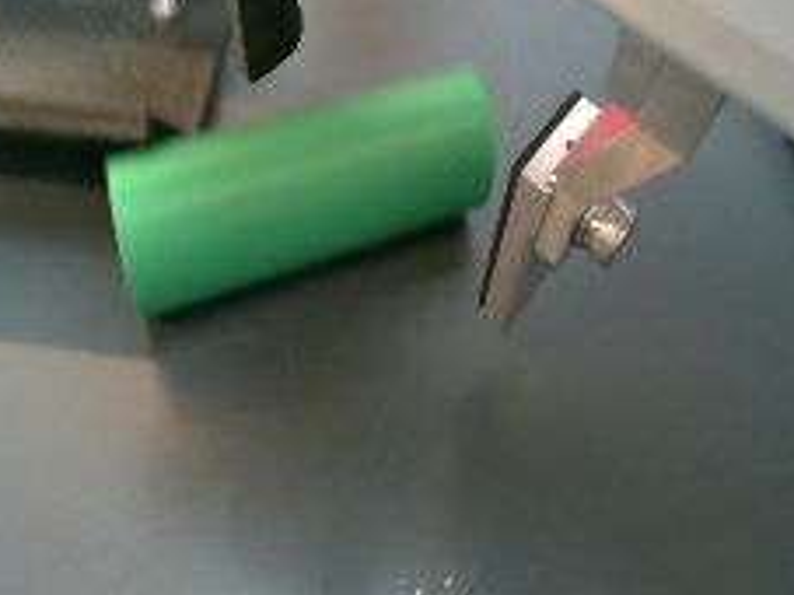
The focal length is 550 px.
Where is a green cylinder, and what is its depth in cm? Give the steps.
Pixel: (211, 215)
Edges: (120, 239), (491, 140)
Size in pixels = sqrt((491 - 120)**2 + (239 - 140)**2) = 384 px
True size ~ 9.8 cm
Distance from the camera = focal length * true size / size in pixels = 550 * 9.8 / 384 = 14.0 cm
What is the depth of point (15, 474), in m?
0.129
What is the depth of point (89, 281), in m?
0.155
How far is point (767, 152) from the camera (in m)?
0.192
